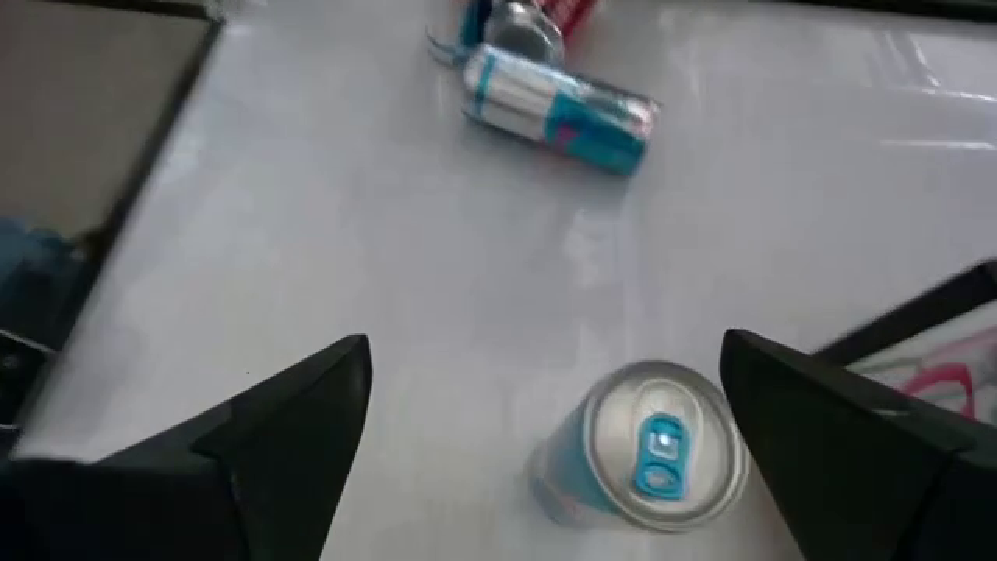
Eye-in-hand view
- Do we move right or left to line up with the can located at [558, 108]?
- Right
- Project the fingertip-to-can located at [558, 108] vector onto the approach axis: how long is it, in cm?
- 25.4 cm
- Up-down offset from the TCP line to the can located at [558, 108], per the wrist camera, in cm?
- 4.5 cm up
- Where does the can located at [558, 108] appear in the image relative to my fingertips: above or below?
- Above
